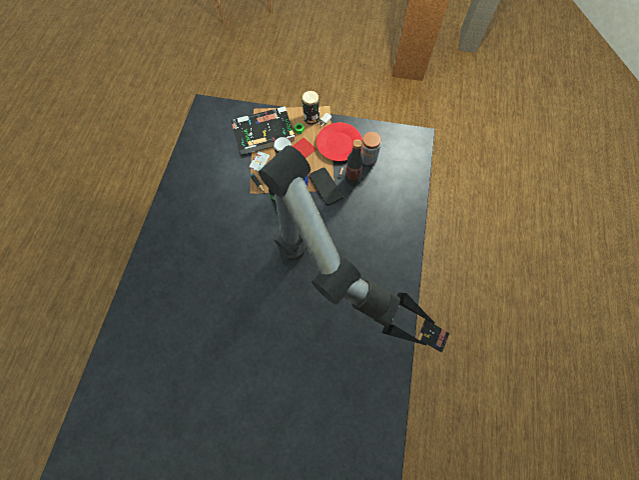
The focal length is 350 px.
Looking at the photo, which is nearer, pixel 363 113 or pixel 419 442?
pixel 419 442

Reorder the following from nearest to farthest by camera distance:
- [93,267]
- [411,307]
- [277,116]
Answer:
[411,307], [277,116], [93,267]

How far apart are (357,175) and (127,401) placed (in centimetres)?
110.3

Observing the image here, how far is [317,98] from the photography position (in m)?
1.396

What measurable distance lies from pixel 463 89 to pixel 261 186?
1.866 m

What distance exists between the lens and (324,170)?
1419 millimetres

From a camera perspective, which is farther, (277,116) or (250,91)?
(250,91)

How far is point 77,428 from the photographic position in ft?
3.633

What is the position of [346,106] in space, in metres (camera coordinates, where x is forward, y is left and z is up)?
(2.447, -0.191, 0.927)

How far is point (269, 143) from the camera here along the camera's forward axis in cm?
145.0

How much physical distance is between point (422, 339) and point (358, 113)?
6.266ft

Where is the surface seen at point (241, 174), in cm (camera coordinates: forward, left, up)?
(142.9, 31.9, 26.6)

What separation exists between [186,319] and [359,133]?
0.990 m

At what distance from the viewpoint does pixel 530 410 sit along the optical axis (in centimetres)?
175.0

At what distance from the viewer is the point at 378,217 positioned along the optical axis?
1351 mm

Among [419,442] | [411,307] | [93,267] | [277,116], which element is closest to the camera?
[411,307]

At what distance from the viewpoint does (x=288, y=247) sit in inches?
46.70

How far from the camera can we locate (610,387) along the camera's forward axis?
1.782 metres

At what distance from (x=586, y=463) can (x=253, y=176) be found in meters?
2.031

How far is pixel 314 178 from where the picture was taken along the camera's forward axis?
1.407 m

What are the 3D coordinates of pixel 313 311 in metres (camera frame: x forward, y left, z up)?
(1.227, 0.023, -0.249)

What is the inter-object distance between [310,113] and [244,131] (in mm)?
284

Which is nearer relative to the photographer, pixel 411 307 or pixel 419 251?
pixel 411 307
